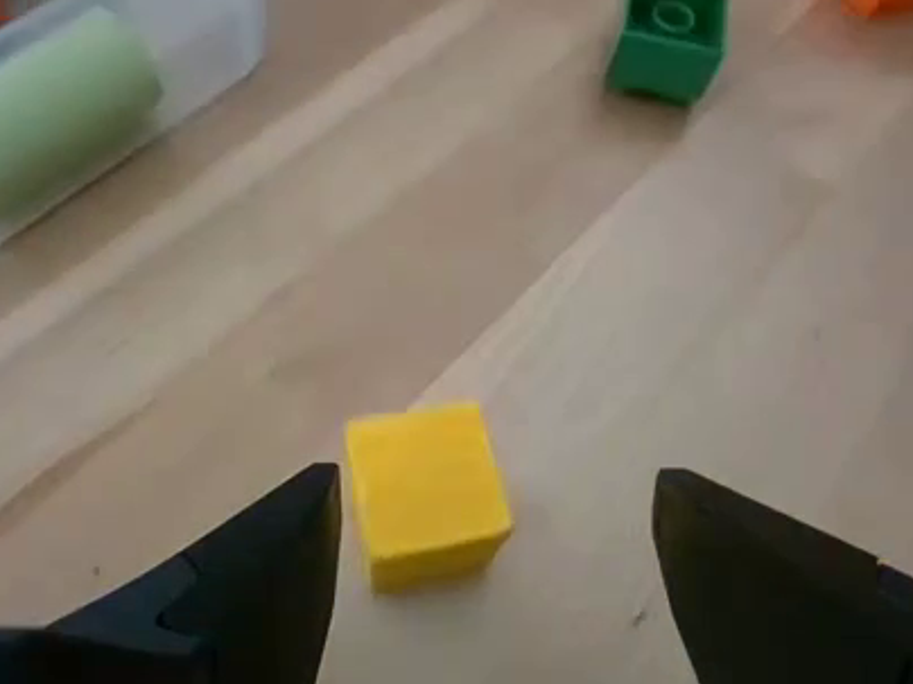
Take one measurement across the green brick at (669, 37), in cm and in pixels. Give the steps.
Real span ≈ 3.2 cm
Edge pixels: (622, 27), (726, 51)
Apparent span = √((726 - 622)² + (51 - 27)²) = 107 px
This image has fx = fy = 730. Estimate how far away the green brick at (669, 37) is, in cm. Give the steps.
Depth = focal length · real span / apparent span = 730 · 3.2 / 107 = 21.8 cm
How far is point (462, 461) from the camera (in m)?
0.150
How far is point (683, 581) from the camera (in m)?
0.094
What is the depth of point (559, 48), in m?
0.247
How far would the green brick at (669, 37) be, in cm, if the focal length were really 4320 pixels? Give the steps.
Depth = focal length · real span / apparent span = 4320 · 3.2 / 107 = 129.2 cm
